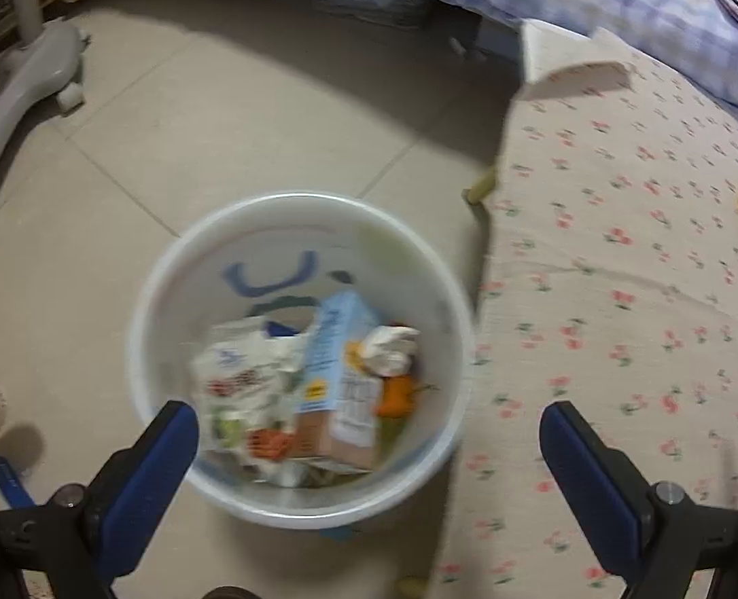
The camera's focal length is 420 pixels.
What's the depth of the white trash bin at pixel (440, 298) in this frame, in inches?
9.3 inches.
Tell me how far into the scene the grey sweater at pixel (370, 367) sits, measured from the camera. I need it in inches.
No grey sweater in view.
